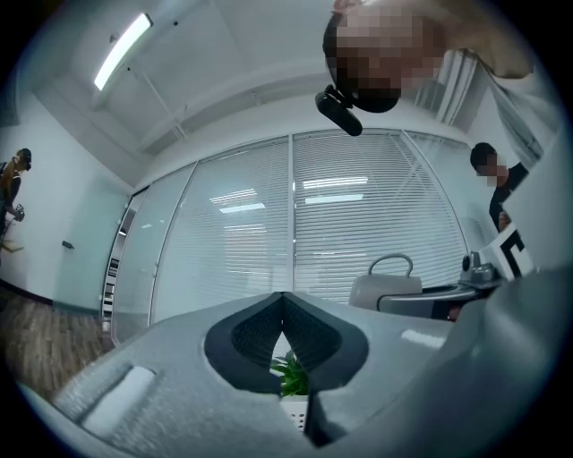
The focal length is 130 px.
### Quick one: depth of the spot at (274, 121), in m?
about 1.344 meters

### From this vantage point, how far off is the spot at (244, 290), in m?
about 0.677 meters

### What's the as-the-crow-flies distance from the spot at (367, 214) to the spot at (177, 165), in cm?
about 231.6 centimeters

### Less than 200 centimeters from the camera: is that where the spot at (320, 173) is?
yes

